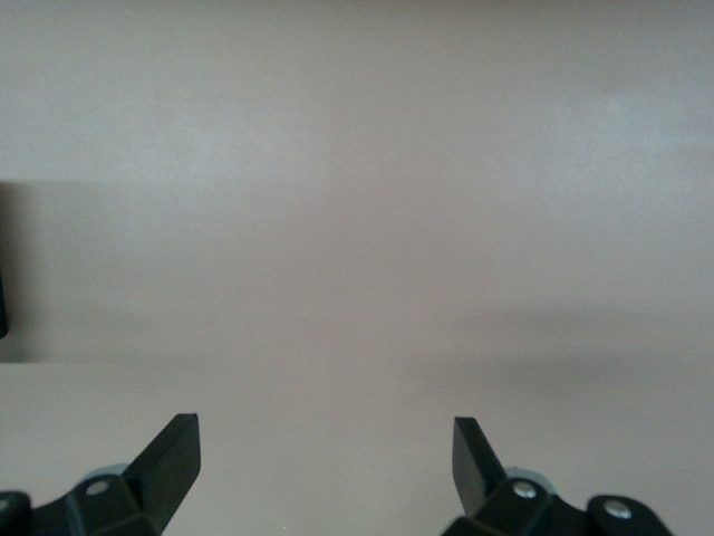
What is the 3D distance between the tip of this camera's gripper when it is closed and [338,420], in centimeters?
47.4

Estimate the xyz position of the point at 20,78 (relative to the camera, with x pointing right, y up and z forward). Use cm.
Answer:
(-44.1, 24.8, 55.7)

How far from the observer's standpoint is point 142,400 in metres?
0.614

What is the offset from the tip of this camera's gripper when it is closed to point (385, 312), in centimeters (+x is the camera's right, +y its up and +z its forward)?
(4.6, 0.2, 42.4)

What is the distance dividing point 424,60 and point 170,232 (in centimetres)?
40.1

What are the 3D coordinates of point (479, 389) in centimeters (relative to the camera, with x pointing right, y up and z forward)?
(16.6, -16.6, 60.0)

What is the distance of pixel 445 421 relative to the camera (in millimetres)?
608

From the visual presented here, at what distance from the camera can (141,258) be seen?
58.6 centimetres

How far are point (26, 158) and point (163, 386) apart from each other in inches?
14.13

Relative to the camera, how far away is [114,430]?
24.46 inches

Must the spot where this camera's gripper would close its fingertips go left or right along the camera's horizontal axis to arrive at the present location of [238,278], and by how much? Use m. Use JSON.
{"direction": "left", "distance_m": 0.154}

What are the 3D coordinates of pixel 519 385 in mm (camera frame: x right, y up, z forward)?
(222, -161, 598)

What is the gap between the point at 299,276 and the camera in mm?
584

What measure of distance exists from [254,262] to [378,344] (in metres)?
0.202

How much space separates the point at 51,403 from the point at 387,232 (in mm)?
541

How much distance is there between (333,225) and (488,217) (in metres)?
0.205

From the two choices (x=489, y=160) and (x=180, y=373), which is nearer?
(x=489, y=160)

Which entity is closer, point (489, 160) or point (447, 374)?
point (489, 160)

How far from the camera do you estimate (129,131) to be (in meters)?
0.563

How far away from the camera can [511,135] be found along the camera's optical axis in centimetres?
55.3

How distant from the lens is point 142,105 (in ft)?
1.831

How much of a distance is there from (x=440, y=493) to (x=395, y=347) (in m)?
0.229

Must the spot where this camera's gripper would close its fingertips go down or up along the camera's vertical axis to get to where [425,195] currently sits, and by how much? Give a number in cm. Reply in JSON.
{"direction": "up", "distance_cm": 15.6}

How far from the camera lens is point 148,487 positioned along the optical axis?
0.115m
